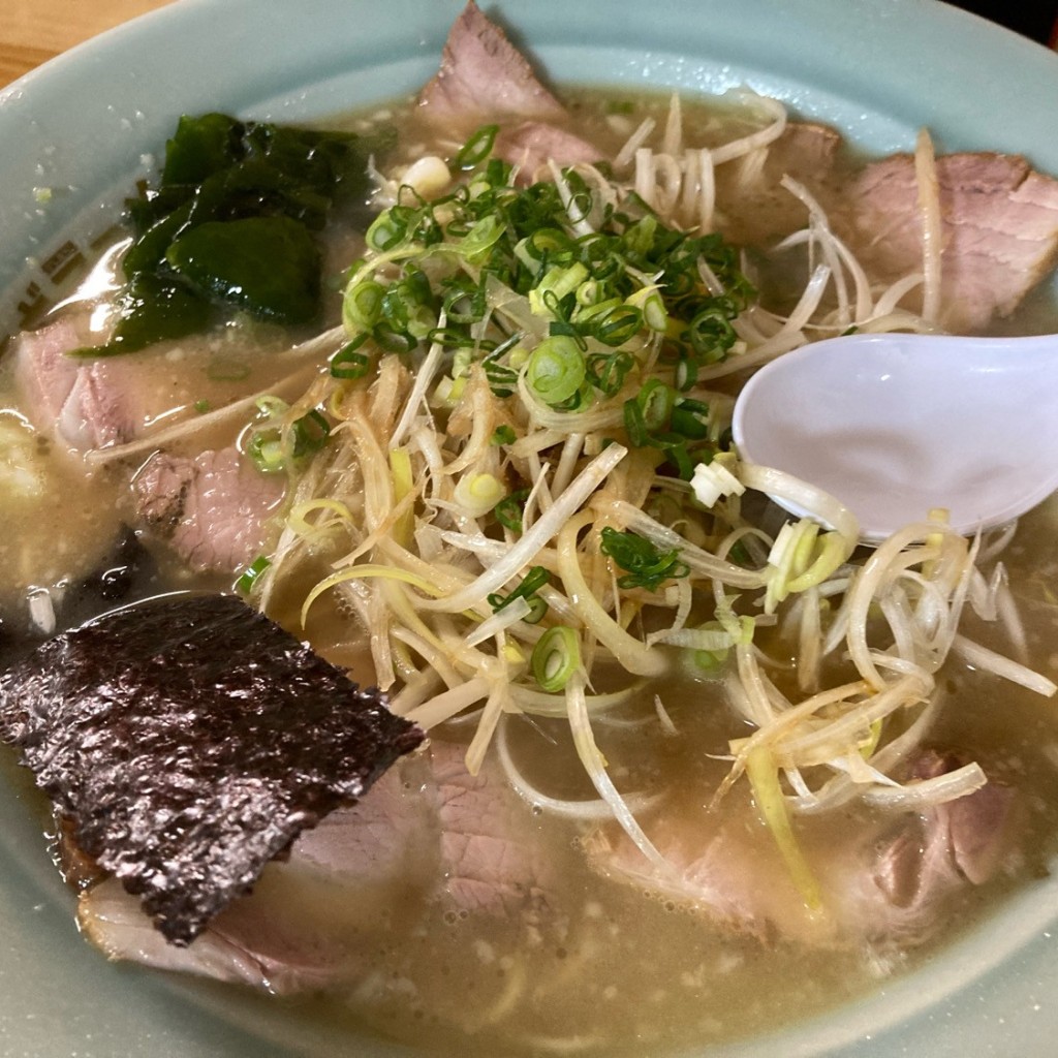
To fit around the chopped green onion at (641,560), the fingers should spread ten millimetres.
Lengthwise, the chopped green onion at (641,560) comes in at around eighteen millimetres.
In reality, the wakame seaweed at (234,227) is fifty-five millimetres wide.
In camera coordinates, the wakame seaweed at (234,227) has a depth of three hundred twenty millimetres.
In camera coordinates, the sliced roast pork at (358,881) has a depth of two hundred fifty-six millimetres.
The estimated length of the wakame seaweed at (234,227) is ninety-two millimetres.
